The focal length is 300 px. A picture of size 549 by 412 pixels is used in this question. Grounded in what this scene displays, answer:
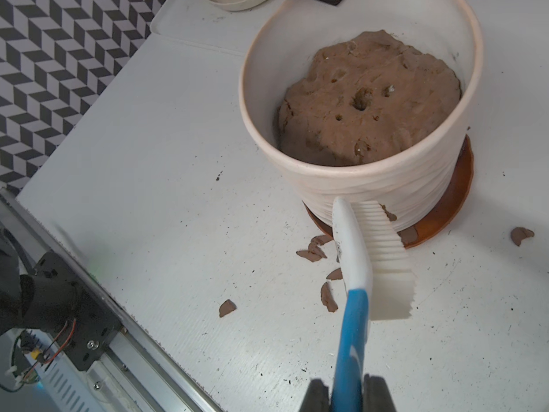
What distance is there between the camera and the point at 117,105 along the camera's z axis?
1.954ft

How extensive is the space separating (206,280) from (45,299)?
20.2cm

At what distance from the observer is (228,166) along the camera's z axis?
45.5cm

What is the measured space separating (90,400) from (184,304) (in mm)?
153

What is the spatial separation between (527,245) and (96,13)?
0.774 m

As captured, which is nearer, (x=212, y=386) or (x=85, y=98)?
(x=212, y=386)

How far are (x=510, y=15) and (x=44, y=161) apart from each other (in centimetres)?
83.4

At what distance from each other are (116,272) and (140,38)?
467 mm

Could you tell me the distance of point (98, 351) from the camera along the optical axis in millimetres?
414

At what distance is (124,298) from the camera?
43.8 centimetres

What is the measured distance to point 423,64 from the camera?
0.838ft

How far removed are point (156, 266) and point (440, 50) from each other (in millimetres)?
417

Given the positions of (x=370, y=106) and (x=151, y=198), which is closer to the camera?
(x=370, y=106)

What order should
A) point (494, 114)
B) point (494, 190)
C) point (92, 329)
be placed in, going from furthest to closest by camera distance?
point (92, 329) → point (494, 114) → point (494, 190)

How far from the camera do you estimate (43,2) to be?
0.571 m

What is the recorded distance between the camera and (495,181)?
0.312 meters

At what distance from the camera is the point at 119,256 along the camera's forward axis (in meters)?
0.467

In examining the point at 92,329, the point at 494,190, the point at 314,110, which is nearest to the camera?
the point at 314,110

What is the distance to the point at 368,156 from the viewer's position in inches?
9.71

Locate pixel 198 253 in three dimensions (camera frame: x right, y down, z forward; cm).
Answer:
(-9.7, 6.2, 42.1)

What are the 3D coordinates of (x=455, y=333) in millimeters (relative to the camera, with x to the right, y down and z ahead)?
(186, 123, 275)

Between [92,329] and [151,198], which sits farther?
[151,198]

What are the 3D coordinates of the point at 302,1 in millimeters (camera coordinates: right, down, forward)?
(29, -178, 283)
